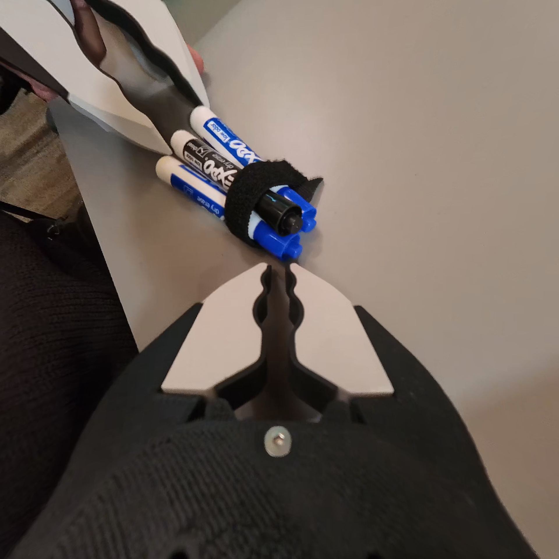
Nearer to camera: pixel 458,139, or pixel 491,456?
pixel 491,456
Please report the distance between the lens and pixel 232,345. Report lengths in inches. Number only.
3.1
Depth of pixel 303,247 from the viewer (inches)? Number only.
5.9
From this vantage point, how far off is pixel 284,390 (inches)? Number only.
5.5
